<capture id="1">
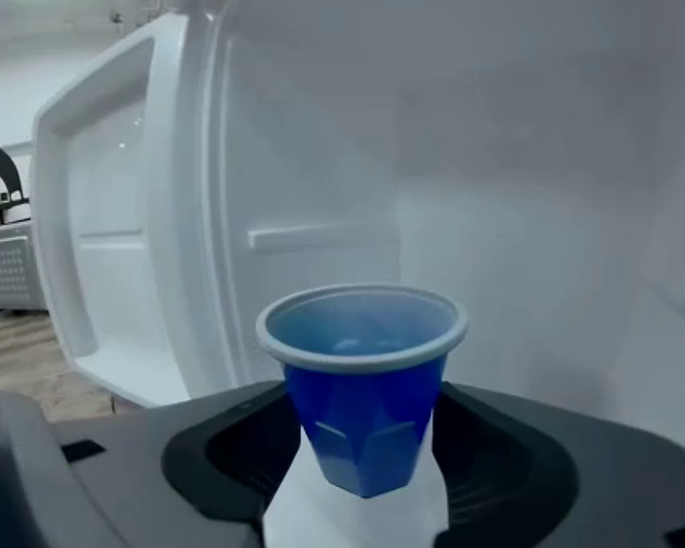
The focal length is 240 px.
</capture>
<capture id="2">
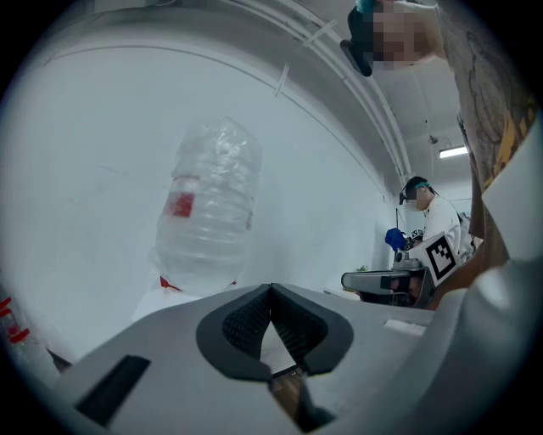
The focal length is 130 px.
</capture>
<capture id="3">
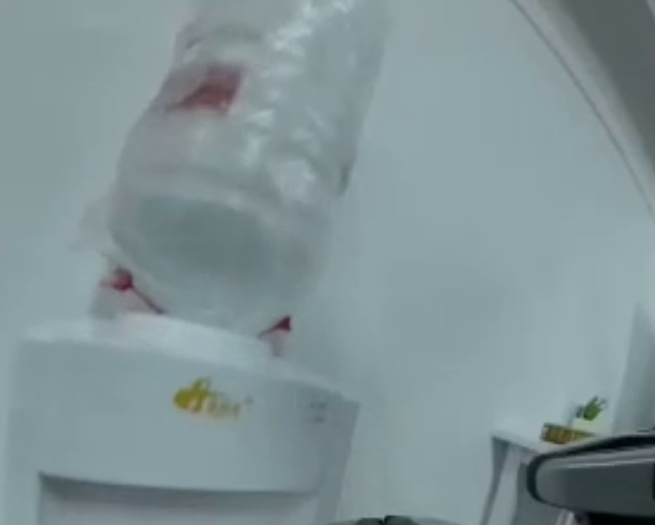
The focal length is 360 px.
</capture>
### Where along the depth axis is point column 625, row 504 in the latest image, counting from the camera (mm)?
Point column 625, row 504 in the latest image sits 107 mm from the camera.

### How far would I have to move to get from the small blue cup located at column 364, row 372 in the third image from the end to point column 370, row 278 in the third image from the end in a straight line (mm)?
The distance separating the small blue cup located at column 364, row 372 in the third image from the end and point column 370, row 278 in the third image from the end is roughly 164 mm.

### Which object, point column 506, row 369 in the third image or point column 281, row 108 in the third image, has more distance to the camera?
For point column 506, row 369 in the third image versus point column 281, row 108 in the third image, the deeper object is point column 506, row 369 in the third image.

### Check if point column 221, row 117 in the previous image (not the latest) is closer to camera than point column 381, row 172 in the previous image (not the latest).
yep

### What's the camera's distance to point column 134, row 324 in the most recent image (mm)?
The scene depth at point column 134, row 324 in the most recent image is 328 mm.

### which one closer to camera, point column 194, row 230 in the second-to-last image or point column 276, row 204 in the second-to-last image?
Depth-wise, of point column 194, row 230 in the second-to-last image and point column 276, row 204 in the second-to-last image, the nearer is point column 194, row 230 in the second-to-last image.

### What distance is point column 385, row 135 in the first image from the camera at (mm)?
Along the camera's viewing axis, point column 385, row 135 in the first image is 193 mm out.

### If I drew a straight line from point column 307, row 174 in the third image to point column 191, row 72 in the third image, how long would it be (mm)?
The real-world distance between point column 307, row 174 in the third image and point column 191, row 72 in the third image is approximately 163 mm.

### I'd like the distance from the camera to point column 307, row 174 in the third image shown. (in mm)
The camera's distance to point column 307, row 174 in the third image shown comes out to 392 mm.

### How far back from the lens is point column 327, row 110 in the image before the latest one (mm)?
The scene depth at point column 327, row 110 in the image before the latest one is 1181 mm.

